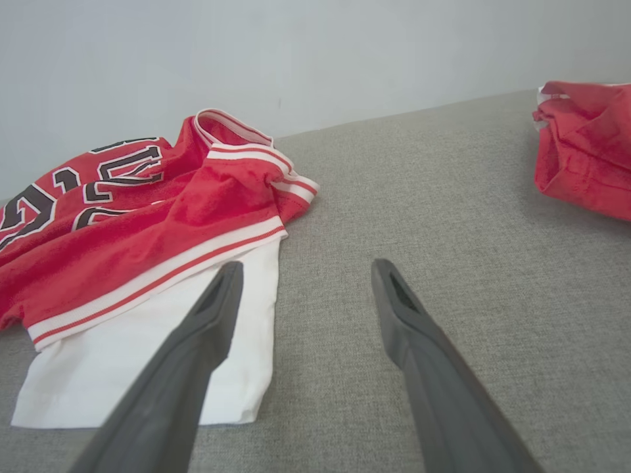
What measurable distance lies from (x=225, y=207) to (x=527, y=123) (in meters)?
0.254

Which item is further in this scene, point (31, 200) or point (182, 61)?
point (182, 61)

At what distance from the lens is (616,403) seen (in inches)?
4.54

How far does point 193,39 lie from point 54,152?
35.1 cm

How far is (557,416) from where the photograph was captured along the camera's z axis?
0.117 metres

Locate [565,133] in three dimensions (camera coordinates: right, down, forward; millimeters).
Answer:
(129, -53, 162)

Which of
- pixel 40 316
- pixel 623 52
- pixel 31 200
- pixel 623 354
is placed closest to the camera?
pixel 623 354

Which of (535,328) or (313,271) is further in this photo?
(313,271)

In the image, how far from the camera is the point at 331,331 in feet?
0.519

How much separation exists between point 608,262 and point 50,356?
29.1cm

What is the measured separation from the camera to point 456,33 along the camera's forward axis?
41.9cm

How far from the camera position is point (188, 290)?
0.191m

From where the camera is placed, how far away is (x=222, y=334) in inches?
3.31

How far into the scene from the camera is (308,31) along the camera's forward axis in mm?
430

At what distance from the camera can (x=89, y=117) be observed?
1.721 ft

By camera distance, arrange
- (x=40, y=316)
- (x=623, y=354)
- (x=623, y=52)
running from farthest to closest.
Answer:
(x=623, y=52) > (x=40, y=316) > (x=623, y=354)

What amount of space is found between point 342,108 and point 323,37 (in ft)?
0.332

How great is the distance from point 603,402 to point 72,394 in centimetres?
23.1

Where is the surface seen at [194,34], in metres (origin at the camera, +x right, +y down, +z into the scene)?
(-0.166, -0.278, 0.437)

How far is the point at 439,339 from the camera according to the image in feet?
0.245

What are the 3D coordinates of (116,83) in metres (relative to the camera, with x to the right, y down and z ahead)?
(-0.305, -0.234, 0.486)

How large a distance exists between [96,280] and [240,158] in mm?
113

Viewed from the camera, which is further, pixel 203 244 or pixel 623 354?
pixel 203 244
